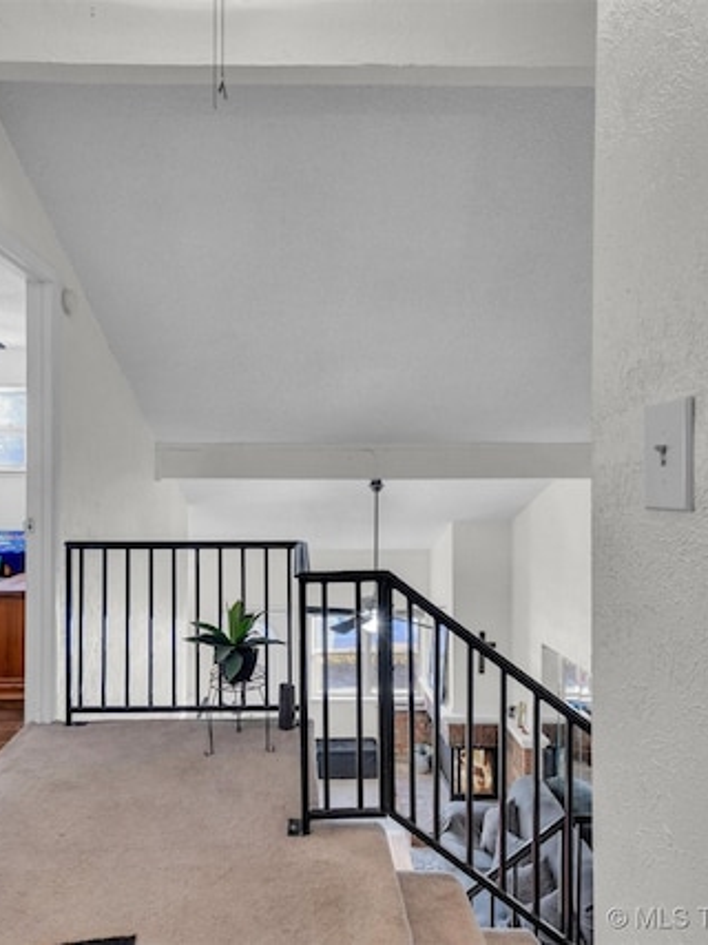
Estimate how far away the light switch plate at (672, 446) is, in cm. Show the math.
Edge pixels: (669, 399), (669, 511)
Physical span: about 12.8 cm
Apparent span = 511 - 399 = 112 px
Focal length: about 730 px
Depth = focal length * physical span / apparent span = 730 * 12.8 / 112 = 83.4 cm
